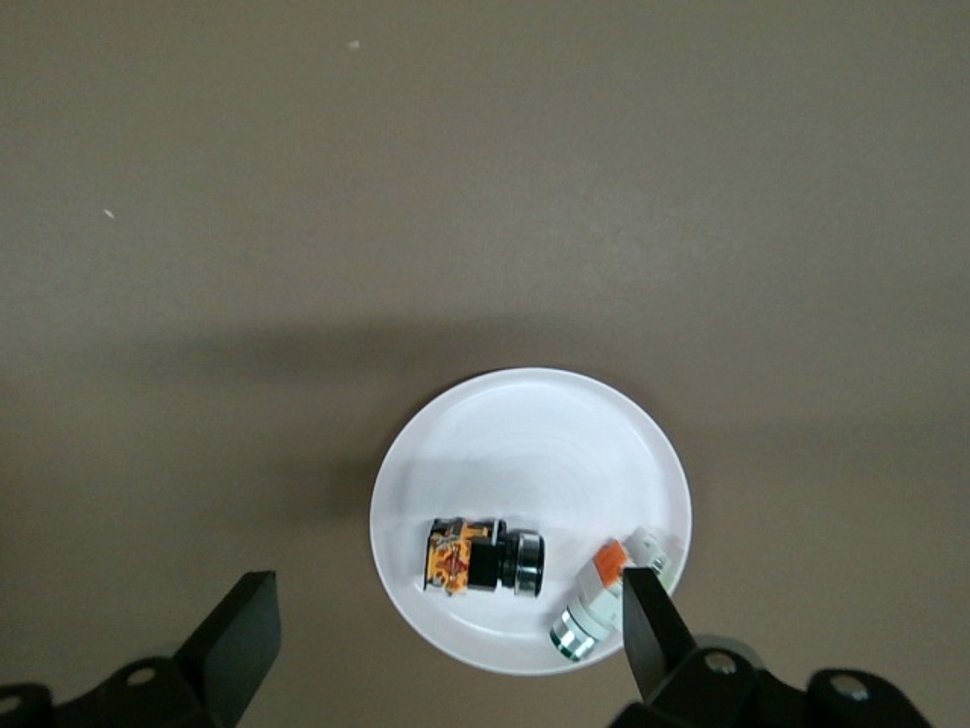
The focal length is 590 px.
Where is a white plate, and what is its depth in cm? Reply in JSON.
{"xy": [547, 451], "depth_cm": 34.6}
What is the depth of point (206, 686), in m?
0.11
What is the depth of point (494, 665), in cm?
34.9
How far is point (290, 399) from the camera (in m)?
0.35
